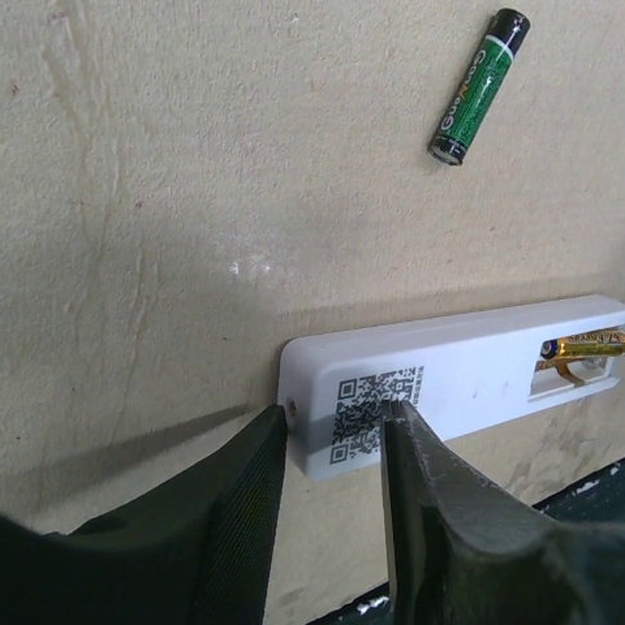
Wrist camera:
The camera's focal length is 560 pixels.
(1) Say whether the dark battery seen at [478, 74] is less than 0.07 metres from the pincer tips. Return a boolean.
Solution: false
